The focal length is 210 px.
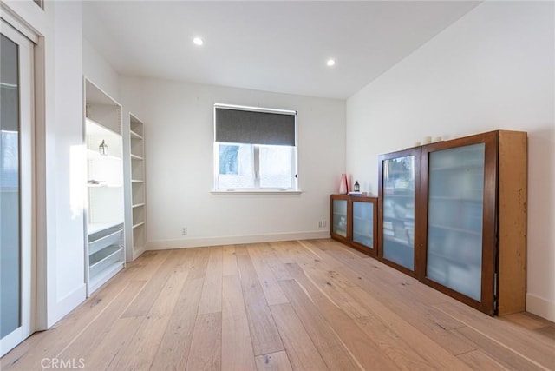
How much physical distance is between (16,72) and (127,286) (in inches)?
74.0

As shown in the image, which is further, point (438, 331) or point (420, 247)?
point (420, 247)

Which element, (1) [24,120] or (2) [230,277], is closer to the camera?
(1) [24,120]

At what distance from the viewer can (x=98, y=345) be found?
130cm

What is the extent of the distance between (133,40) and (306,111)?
2.63 metres

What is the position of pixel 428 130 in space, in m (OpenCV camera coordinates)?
(1.75, -0.63, 2.48)

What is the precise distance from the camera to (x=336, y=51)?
261 centimetres

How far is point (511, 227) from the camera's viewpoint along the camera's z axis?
1.62 m

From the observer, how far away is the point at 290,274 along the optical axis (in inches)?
92.9

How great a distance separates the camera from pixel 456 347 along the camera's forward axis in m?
1.27

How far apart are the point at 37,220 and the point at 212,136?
237cm

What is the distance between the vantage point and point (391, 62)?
2.86m

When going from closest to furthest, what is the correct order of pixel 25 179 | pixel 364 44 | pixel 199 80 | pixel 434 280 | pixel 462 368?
pixel 462 368 < pixel 25 179 < pixel 434 280 < pixel 364 44 < pixel 199 80

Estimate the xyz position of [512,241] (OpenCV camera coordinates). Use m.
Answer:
(1.77, 0.42, 1.62)

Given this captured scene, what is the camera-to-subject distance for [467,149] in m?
1.82

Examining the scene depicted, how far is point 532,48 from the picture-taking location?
1.62m

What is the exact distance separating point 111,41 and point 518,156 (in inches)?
158

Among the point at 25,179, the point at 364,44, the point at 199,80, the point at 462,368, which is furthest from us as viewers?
the point at 199,80

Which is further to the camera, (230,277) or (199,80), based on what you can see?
(199,80)

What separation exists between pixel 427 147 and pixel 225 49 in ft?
8.14

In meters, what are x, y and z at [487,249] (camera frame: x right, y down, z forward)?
(1.59, 0.48, 1.62)

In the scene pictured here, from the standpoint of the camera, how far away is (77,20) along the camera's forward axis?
5.95 feet

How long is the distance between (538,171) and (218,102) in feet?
12.2
